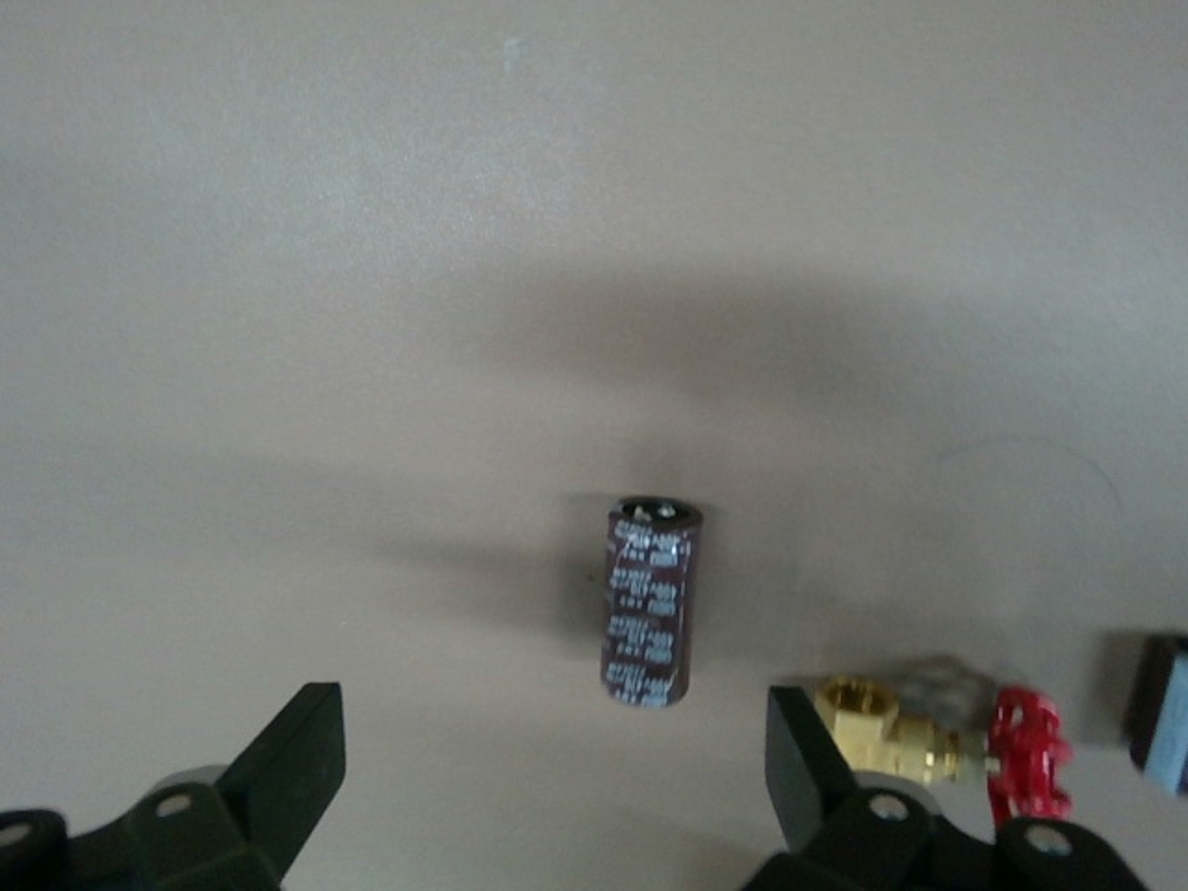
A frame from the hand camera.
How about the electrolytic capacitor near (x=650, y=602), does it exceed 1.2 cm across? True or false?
true
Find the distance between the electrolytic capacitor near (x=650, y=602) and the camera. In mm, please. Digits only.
220
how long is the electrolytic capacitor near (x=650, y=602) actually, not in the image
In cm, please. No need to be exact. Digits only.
7
